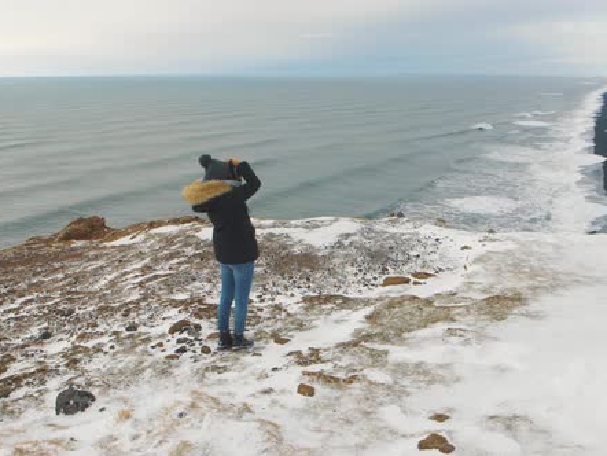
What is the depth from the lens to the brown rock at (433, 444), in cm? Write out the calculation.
Edges: (417, 442), (454, 448)
Physical size across the line of sight ≈ 38.6 cm
Size in the image = √((454 − 417)² + (448 − 442)²) = 37 px
Focal length ≈ 460 px
Depth = focal length × physical size / size in the image = 460 × 38.6 / 37 = 479.9 cm
